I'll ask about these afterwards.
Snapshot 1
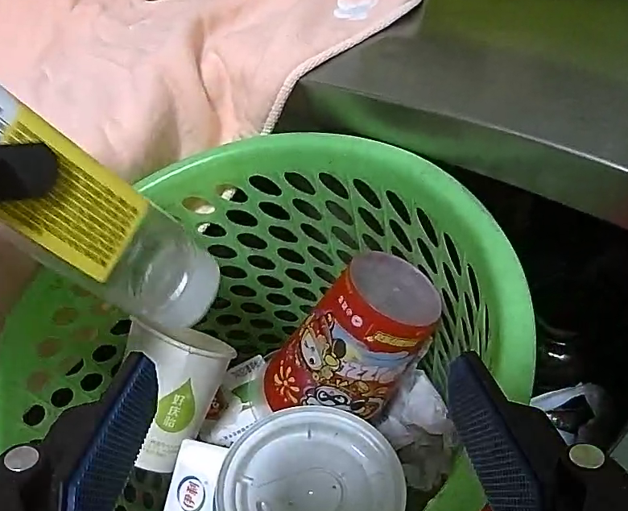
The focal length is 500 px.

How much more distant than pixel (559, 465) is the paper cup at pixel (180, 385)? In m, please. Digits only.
0.188

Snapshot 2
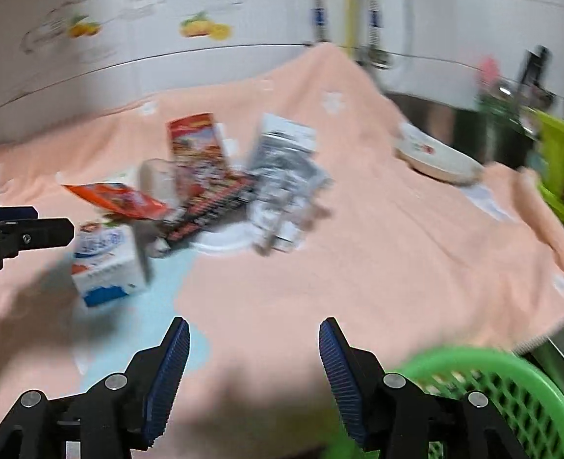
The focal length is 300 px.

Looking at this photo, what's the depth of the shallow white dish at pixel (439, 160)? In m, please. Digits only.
0.544

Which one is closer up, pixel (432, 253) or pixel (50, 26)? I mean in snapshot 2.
pixel (432, 253)

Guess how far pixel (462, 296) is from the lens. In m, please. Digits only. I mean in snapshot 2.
0.238

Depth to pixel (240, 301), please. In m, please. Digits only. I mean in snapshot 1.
0.368

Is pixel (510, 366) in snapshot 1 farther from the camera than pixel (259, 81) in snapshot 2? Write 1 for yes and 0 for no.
0

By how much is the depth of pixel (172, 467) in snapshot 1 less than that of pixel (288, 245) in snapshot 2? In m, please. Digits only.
0.050

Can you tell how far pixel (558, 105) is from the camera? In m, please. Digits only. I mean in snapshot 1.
0.209

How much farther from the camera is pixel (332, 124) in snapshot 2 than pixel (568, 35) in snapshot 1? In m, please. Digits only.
0.282

